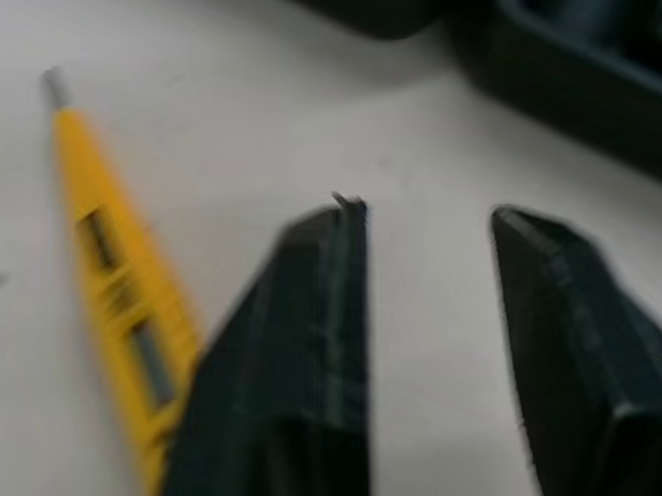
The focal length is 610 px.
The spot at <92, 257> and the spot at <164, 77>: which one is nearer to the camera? The spot at <92, 257>.
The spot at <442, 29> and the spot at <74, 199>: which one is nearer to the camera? The spot at <74, 199>.
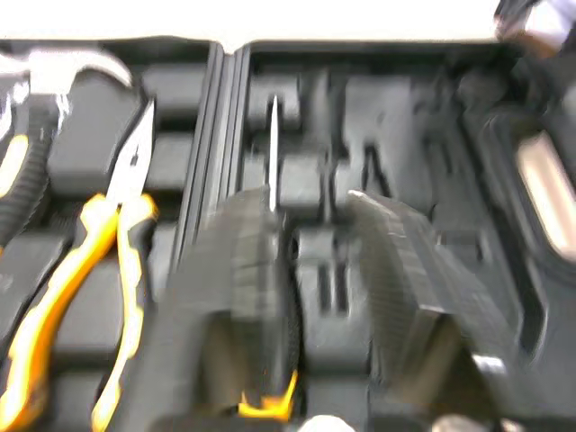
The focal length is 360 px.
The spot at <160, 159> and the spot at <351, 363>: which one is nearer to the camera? The spot at <351, 363>.
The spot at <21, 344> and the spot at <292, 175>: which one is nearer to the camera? The spot at <21, 344>.
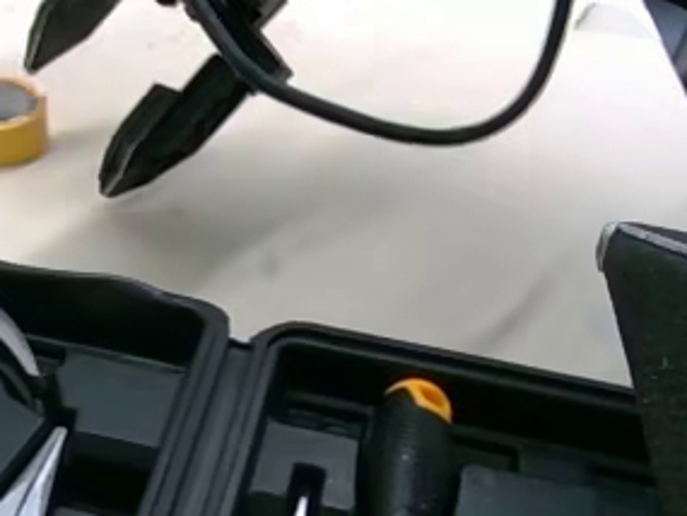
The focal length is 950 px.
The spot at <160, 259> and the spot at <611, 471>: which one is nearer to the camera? The spot at <611, 471>.
